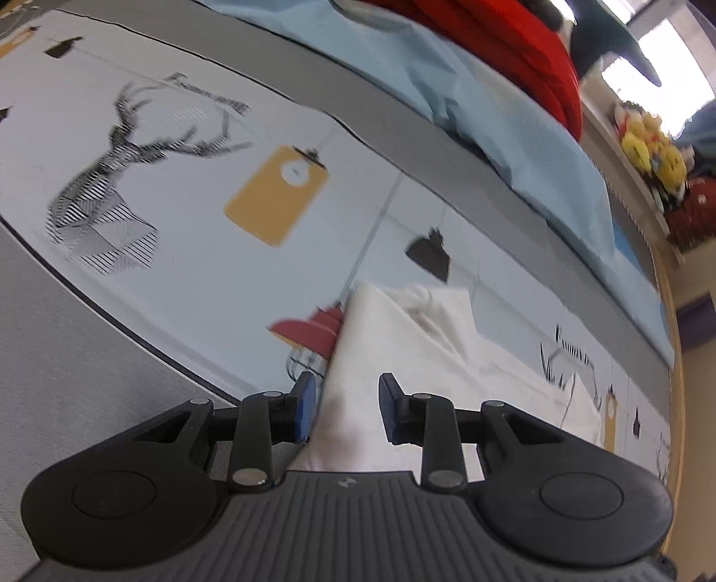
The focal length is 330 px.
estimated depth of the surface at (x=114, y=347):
19.2 centimetres.
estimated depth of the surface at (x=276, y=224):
28.3 centimetres.
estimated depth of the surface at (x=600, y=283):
54.9 centimetres.
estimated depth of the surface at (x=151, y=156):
25.2 centimetres.
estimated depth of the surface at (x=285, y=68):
37.8 centimetres.
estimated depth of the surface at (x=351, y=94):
41.2 centimetres.
